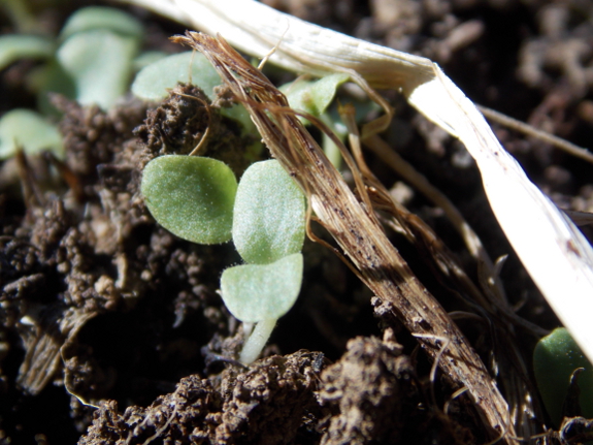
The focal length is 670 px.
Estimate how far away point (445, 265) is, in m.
0.04
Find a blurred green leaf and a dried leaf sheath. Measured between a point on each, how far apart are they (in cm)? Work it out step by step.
Blurred green leaf: pixel (268, 214), depth ≈ 4.0 cm
Dried leaf sheath: pixel (357, 230), depth ≈ 4.1 cm
Difference in the image plane ≈ 0.5 cm
Depth difference = 4.1 − 4.0 = 0.1 cm
Straight-line distance = √(difference in the image plane² + depth difference²) = √(0.5² + 0.1²) = 0.5 cm
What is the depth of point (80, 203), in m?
0.05
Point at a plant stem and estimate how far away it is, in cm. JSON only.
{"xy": [257, 341], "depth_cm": 4.1}
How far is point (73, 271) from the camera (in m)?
0.04
